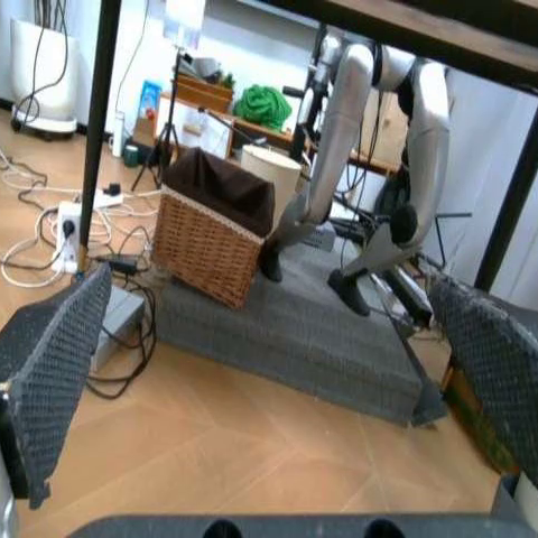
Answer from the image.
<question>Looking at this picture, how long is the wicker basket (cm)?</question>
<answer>29.3</answer>
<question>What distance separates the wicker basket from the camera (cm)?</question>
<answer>102.9</answer>
